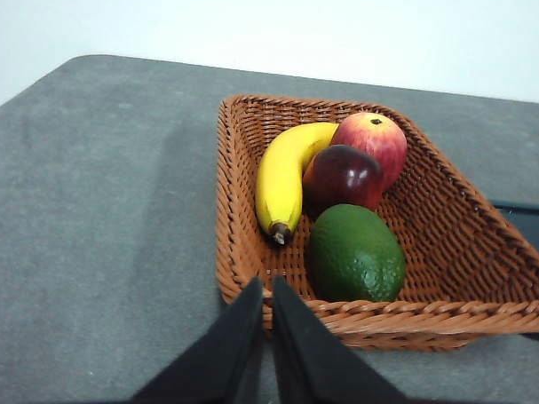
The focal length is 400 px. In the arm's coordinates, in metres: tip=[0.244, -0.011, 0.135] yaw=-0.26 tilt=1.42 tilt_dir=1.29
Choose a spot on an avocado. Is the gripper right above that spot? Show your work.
Avocado: at (358, 254)
Going straight down, the gripper lands: below the image
Error right in the image ~ 0.060 m
Error up in the image ~ 0.099 m
Image right, in the arm's axes = (cos(yaw), sin(yaw)) = (cos(-0.26), sin(-0.26)) = (0.966, -0.257)
Image up, in the arm's axes = (-sin(yaw), cos(yaw)) = (0.257, 0.966)
Move = error right * image right + error up * image up = 0.060 * (0.966, -0.257) + 0.099 * (0.257, 0.966) = (0.083, 0.080) m
Goal = tip + move = (0.244, -0.011) + (0.083, 0.080) = (0.327, 0.069) m
Distance to move = sqrt(0.083**2 + 0.080**2) = 0.115 m
Lined up (within 0.02 m)? 0.115 >= 0.02, so no
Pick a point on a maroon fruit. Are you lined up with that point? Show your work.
Maroon fruit: at (343, 178)
Going straight down, the gripper lands: below the image
Error right in the image ~ 0.060 m
Error up in the image ~ 0.172 m
Image right, in the arm's axes = (cos(yaw), sin(yaw)) = (cos(-0.26), sin(-0.26)) = (0.966, -0.257)
Image up, in the arm's axes = (-sin(yaw), cos(yaw)) = (0.257, 0.966)
Move = error right * image right + error up * image up = 0.060 * (0.966, -0.257) + 0.172 * (0.257, 0.966) = (0.102, 0.151) m
Goal = tip + move = (0.244, -0.011) + (0.102, 0.151) = (0.346, 0.140) m
Distance to move = sqrt(0.102**2 + 0.151**2) = 0.182 m
Lined up (within 0.02 m)? 0.182 >= 0.02, so no
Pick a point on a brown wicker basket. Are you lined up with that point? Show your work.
Brown wicker basket: at (244, 272)
Going straight down, the gripper lands: below the image
Error right in the image ~ -0.007 m
Error up in the image ~ 0.070 m
Image right, in the arm's axes = (cos(yaw), sin(yaw)) = (cos(-0.26), sin(-0.26)) = (0.966, -0.257)
Image up, in the arm's axes = (-sin(yaw), cos(yaw)) = (0.257, 0.966)
Move = error right * image right + error up * image up = -0.007 * (0.966, -0.257) + 0.070 * (0.257, 0.966) = (0.011, 0.069) m
Goal = tip + move = (0.244, -0.011) + (0.011, 0.069) = (0.255, 0.058) m
Distance to move = sqrt(0.011**2 + 0.069**2) = 0.070 m
Lined up (within 0.02 m)? 0.070 >= 0.02, so no
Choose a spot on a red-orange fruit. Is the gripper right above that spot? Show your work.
Red-orange fruit: at (374, 138)
Going straight down, the gripper lands: below the image
Error right in the image ~ 0.091 m
Error up in the image ~ 0.220 m
Image right, in the arm's axes = (cos(yaw), sin(yaw)) = (cos(-0.26), sin(-0.26)) = (0.966, -0.257)
Image up, in the arm's axes = (-sin(yaw), cos(yaw)) = (0.257, 0.966)
Move = error right * image right + error up * image up = 0.091 * (0.966, -0.257) + 0.220 * (0.257, 0.966) = (0.144, 0.189) m
Goal = tip + move = (0.244, -0.011) + (0.144, 0.189) = (0.388, 0.178) m
Distance to move = sqrt(0.144**2 + 0.189**2) = 0.238 m
Lined up (within 0.02 m)? 0.238 >= 0.02, so no
